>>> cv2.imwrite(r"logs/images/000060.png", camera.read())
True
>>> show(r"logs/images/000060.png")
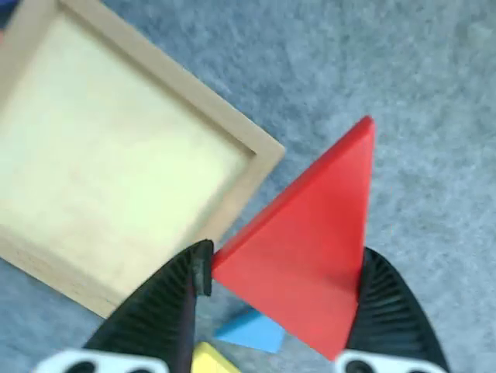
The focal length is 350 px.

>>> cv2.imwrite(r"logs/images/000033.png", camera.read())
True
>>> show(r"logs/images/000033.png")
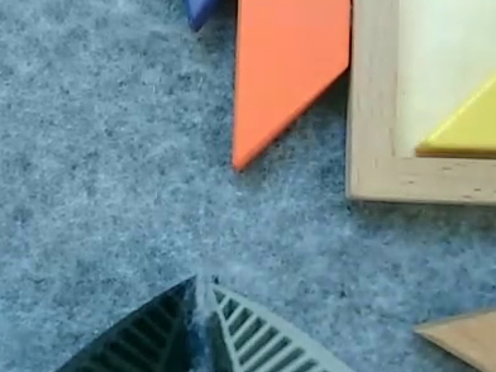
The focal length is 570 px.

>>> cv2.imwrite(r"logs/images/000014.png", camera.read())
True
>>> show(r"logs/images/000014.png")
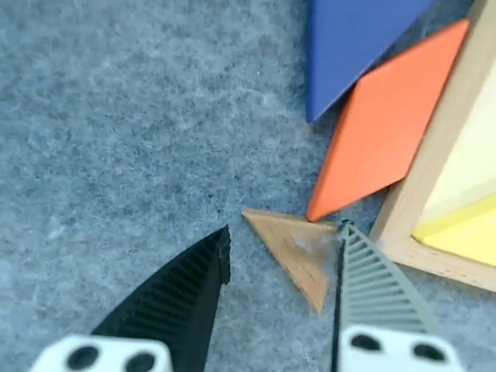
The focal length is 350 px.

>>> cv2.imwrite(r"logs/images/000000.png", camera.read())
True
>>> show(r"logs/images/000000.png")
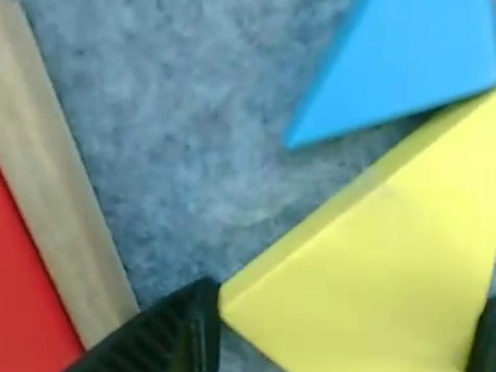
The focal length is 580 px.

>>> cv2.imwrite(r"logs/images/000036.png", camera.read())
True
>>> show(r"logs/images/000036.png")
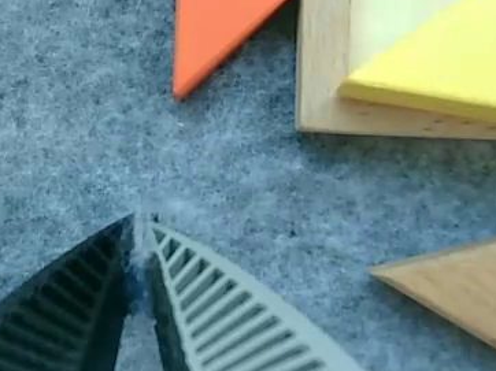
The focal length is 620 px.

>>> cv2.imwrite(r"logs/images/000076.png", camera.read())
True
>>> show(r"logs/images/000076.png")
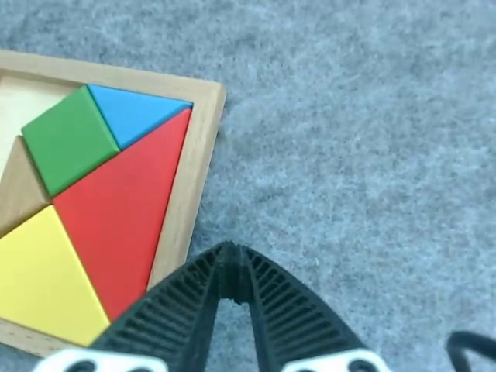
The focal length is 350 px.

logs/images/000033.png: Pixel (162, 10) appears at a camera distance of 137 mm.
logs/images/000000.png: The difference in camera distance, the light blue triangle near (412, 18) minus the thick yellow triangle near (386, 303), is -22 mm.
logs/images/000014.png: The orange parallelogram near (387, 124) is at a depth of 106 mm.
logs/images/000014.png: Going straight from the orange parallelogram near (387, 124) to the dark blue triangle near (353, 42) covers 26 mm.
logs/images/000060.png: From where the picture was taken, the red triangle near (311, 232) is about 104 mm away.
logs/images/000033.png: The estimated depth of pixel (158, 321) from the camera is 108 mm.
